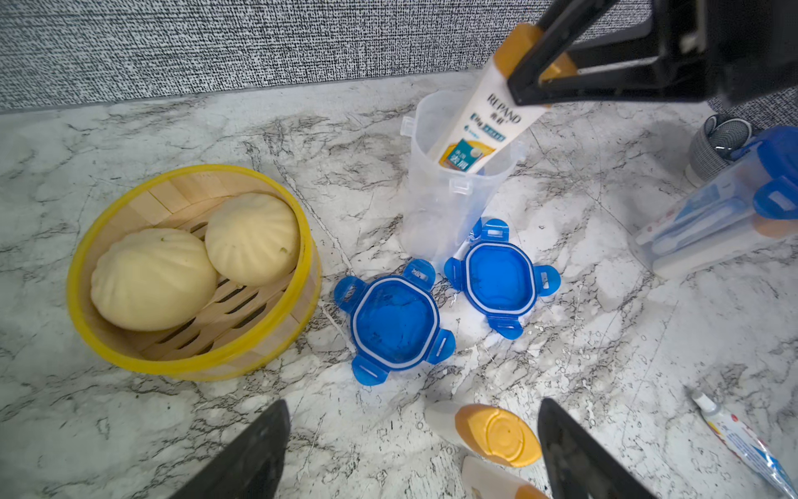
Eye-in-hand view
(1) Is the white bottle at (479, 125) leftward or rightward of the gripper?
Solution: right
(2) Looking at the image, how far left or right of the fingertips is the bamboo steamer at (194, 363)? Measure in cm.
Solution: 13.9 cm left
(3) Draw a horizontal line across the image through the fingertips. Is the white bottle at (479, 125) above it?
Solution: yes
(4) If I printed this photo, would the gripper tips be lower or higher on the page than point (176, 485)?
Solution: higher
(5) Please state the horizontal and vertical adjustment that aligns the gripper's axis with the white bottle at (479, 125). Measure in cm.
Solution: 4.3 cm right / 7.7 cm up
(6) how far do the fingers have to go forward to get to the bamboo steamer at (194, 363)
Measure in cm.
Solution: 6.9 cm
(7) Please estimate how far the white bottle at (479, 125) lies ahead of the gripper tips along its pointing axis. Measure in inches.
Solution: 4.8 in
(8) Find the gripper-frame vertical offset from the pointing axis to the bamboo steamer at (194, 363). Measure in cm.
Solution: 5.3 cm down
